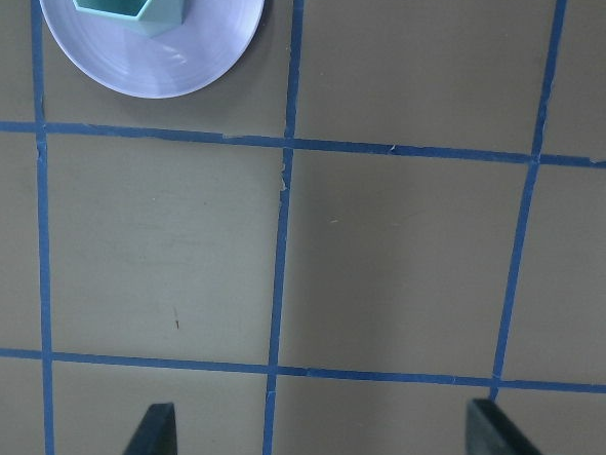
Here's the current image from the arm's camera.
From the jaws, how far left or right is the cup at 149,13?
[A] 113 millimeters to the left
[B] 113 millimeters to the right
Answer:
[A]
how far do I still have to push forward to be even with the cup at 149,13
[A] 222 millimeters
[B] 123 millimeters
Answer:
[A]
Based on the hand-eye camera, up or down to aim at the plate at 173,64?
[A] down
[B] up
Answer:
[B]
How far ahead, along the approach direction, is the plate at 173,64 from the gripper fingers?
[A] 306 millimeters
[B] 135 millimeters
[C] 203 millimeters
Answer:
[A]
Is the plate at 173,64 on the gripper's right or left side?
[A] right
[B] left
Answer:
[B]
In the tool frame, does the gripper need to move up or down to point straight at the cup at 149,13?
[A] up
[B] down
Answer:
[A]
